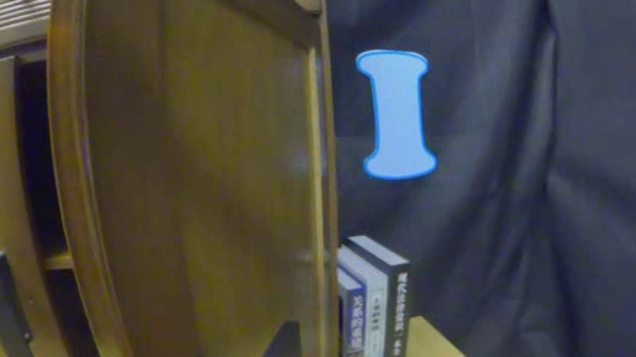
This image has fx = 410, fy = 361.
the spot at 383,314 distance from lens (inches) = 19.9
proximity winner the spot at 108,50 vs the spot at 506,240 = spot at 108,50
the spot at 415,327 depth value (inches) = 28.9
the spot at 22,26 camera depth (inches) = 9.3
the spot at 551,137 camera distance (inches) = 31.9
depth to the spot at 513,101 (inches) = 30.9
dist the spot at 513,101 to the spot at 383,314 (inches) = 23.6
